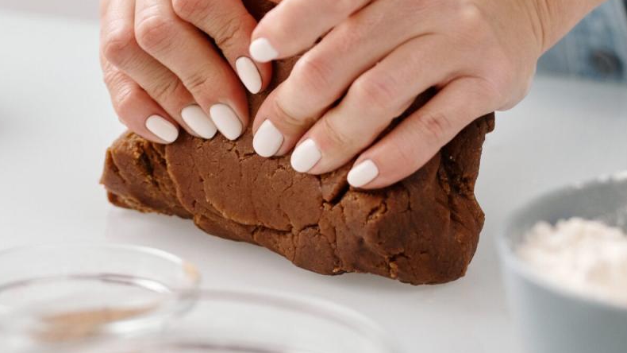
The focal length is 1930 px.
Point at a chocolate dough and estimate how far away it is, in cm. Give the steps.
Pixel: (309, 203)
Edges: (107, 160), (479, 228)
Size in pixels = sqrt((479 - 107)**2 + (228 - 160)**2) = 378 px
Real size ~ 16.6 cm
Depth = focal length * real size / size in pixels = 1930 * 16.6 / 378 = 84.8 cm
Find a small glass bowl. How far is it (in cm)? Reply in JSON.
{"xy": [74, 285], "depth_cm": 74.7}
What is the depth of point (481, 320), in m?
0.799
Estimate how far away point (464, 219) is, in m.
0.840
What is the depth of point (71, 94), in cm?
110.4
